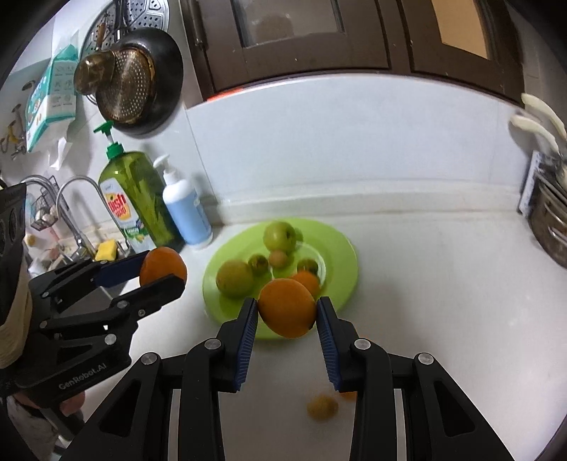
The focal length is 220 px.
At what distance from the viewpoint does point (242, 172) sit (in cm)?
38.3

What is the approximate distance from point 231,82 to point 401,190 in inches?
14.86

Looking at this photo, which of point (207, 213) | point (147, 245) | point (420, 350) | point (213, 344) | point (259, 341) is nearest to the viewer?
point (213, 344)

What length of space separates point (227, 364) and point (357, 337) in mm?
53

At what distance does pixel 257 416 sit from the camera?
0.168 m

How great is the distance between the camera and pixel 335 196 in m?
0.376

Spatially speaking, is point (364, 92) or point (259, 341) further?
point (364, 92)

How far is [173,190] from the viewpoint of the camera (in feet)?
1.055

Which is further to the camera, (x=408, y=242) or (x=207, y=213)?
(x=207, y=213)

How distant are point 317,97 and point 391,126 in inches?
5.01

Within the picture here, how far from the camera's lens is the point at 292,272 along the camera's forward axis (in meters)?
0.305

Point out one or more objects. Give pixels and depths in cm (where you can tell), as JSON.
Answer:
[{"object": "blurred brownish fruit", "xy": [321, 407], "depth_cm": 15.0}, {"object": "yellow-green fruit", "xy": [235, 277], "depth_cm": 26.4}, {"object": "plate", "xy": [346, 250], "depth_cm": 29.9}, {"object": "small orange", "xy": [307, 281]}, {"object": "small tan fruit", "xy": [277, 259], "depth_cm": 30.1}]

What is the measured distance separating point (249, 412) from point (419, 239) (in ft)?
1.114

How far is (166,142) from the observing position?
1.138ft

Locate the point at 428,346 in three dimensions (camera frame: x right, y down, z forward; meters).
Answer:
(0.158, 0.114, 0.184)

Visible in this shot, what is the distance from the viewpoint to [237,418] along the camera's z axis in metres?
0.166

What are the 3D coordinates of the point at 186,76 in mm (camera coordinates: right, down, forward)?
(-182, -305, 279)

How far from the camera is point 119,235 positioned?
510mm
